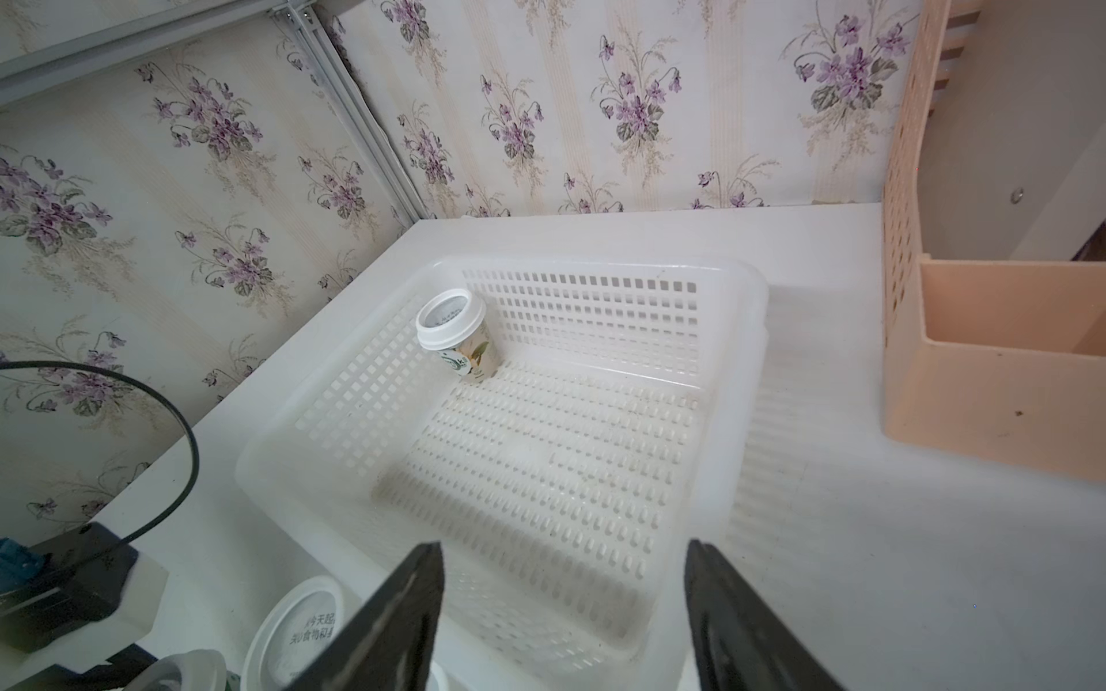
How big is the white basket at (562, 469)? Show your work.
Real span ≈ 28.1 cm
Edge pixels: (451, 644), (532, 256)
Span in the image = √((532 − 451)² + (644 − 256)²) = 396 px
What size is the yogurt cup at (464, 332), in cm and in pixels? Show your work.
Real span ≈ 9.8 cm
Edge pixels: (426, 303), (500, 360)
Span in the image = √((500 − 426)² + (360 − 303)²) = 93 px
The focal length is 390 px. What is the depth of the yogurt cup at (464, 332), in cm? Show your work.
Depth = focal length × real span ÷ span in the image = 390 × 9.8 ÷ 93 = 41.1 cm
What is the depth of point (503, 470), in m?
0.343
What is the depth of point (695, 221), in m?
0.518
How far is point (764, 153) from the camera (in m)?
0.483
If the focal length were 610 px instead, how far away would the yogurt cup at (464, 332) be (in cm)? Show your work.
Depth = focal length × real span ÷ span in the image = 610 × 9.8 ÷ 93 = 64.3 cm
